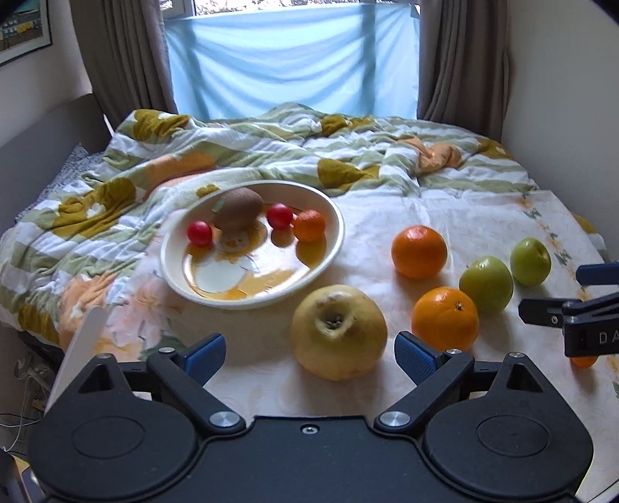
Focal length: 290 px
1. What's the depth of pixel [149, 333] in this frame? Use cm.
24.0
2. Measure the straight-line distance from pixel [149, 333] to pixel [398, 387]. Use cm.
22.5
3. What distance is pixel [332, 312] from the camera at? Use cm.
18.4
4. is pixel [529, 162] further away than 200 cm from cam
no
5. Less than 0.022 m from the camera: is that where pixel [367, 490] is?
no
